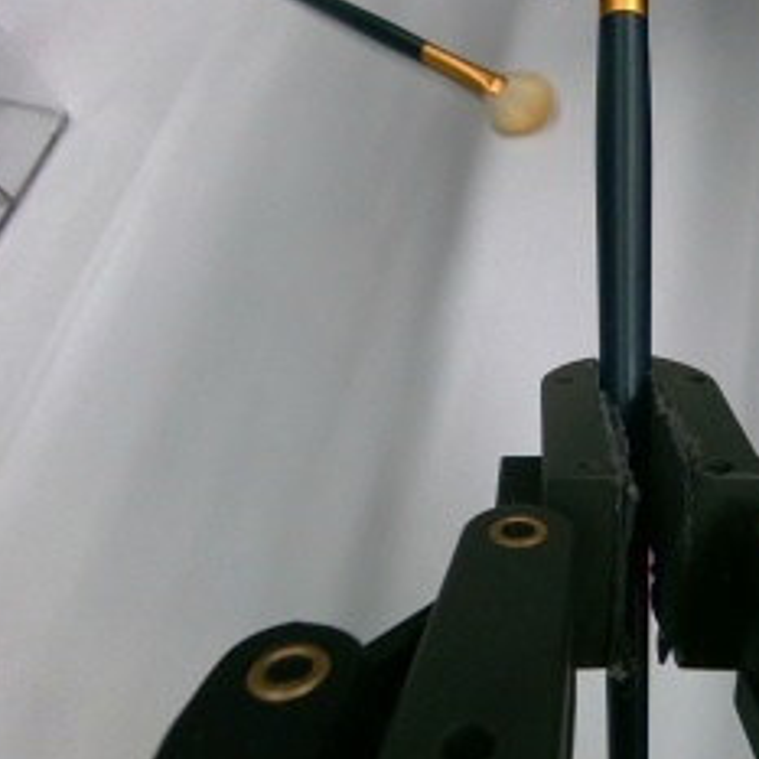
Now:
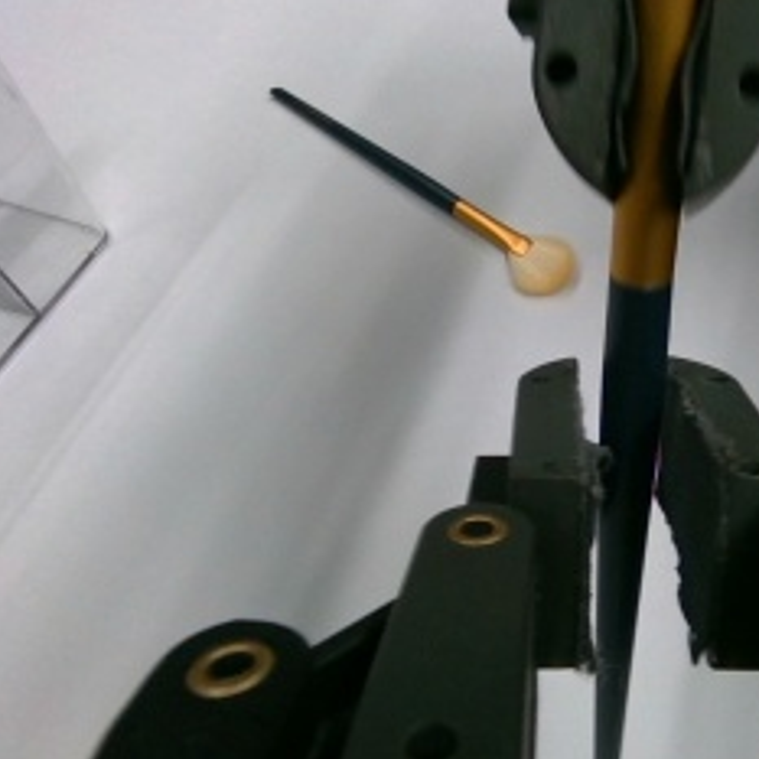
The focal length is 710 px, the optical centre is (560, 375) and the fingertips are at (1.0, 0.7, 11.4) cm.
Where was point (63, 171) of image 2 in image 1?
[10, 50]
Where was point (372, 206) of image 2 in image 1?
[336, 60]
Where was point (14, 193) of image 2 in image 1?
out of view
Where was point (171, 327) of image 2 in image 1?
[149, 202]
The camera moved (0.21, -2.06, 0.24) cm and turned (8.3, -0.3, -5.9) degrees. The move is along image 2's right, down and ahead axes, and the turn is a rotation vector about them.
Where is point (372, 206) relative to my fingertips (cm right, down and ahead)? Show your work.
Match in image 1: (336, 60)
Lens distortion: small
With the camera's turn undone = (336, 60) rotated by (-8.3, 0.3, 5.9) degrees = (378, 157)
Parallax in y = 157 - 206 = -49 px
Pixels from centre = 157 - 375 = -218 px
Depth = (focal length * move down - pixels from centre * move ahead) / parallax = (710 * (-2.06) - (-218) * 0.24) / (-49) = (-1462.6 - (-52.32)) / (-49) = -1410.28 / (-49) = 28.8 cm
Right of the camera = (x - centre x) * depth / focal length = (372 - 560) * 28.8 / 710 = -7.6 cm
Down from the camera = (y - centre y) * depth / focal length = (206 - 375) * 28.8 / 710 = -6.9 cm
From the fingertips = (right, down, depth) - fingertips = (-7.6, -6.9, 28.8) - (1.0, 0.7, 11.4) = (-8.6, -7.6, 17.4) cm
If I closed now, would that point be between the fingertips? no
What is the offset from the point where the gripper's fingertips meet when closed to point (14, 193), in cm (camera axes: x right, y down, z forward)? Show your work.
Match in image 1: out of view, so can't triangulate
Depth: about 21.7 cm
Right of the camera: about -16.9 cm
Down from the camera: about -5.6 cm
From the fingertips = (right, down, depth) - fingertips = (-16.9, -5.6, 21.7) - (1.0, 0.7, 11.4) = (-17.9, -6.3, 10.3) cm
If I closed now, would that point be between the fingertips? no
